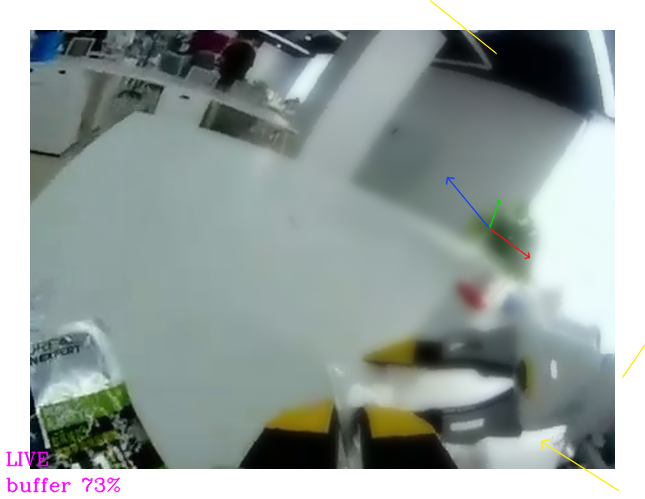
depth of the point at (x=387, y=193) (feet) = 10
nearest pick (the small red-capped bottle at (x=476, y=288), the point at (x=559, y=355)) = point at (x=559, y=355)
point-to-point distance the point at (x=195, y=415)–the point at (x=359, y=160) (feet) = 9
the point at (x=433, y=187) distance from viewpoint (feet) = 8
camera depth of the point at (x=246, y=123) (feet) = 9
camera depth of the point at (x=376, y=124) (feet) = 8
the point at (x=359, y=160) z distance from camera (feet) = 9
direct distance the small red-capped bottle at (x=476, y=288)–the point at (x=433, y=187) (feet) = 8
